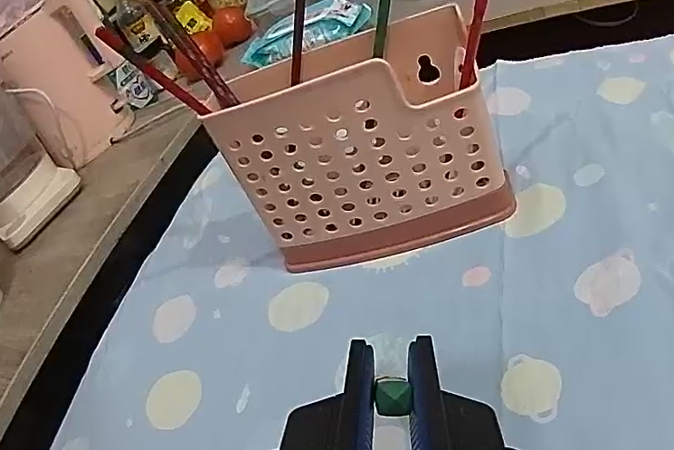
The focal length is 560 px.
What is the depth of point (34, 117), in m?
0.687
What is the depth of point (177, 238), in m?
0.541
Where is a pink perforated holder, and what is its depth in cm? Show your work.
Pixel: (365, 160)
Edges: (243, 188), (486, 109)
Size in the image = √((486 - 243)² + (188 - 109)²) = 256 px
True size ≈ 17.8 cm
Distance from the camera = focal length · true size / size in the image = 560 · 17.8 / 256 = 38.9 cm
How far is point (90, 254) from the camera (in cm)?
51.0
